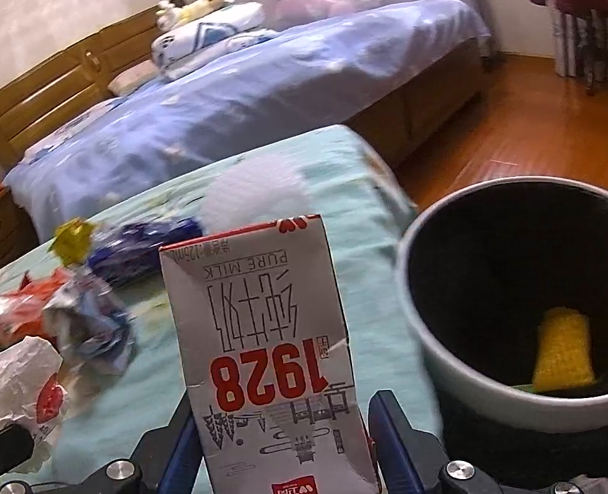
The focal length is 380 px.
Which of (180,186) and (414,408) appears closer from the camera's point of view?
(414,408)

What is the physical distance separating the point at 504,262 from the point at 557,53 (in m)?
2.129

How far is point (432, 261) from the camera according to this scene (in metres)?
0.262

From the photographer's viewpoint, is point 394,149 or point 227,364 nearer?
point 227,364

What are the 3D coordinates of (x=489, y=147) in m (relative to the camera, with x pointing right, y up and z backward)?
(0.645, 0.364, -1.204)

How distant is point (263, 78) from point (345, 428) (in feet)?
2.534

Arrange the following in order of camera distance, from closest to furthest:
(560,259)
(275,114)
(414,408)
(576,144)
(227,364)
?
(227,364)
(414,408)
(560,259)
(275,114)
(576,144)

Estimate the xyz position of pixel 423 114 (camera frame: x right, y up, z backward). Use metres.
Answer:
(0.395, 0.450, -1.189)

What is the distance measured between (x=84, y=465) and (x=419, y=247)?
25.2 cm

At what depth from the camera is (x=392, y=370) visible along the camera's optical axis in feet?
0.534

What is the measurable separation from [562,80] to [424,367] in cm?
217.1

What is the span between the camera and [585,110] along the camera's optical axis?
1.284 metres

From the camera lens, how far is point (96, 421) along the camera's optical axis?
0.615ft

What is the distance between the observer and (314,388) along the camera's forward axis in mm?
96

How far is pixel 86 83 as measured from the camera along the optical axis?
6.630 feet

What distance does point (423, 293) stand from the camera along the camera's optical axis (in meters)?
0.242

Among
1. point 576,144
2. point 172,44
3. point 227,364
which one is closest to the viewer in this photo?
point 227,364

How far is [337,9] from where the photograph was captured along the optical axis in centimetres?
179.1

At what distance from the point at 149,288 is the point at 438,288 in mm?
218

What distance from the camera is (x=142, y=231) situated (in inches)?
10.85

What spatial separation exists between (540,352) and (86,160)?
0.716 m

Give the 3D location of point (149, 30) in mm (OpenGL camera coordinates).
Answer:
(-1026, 1541, -2202)

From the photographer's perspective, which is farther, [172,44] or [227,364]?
[172,44]
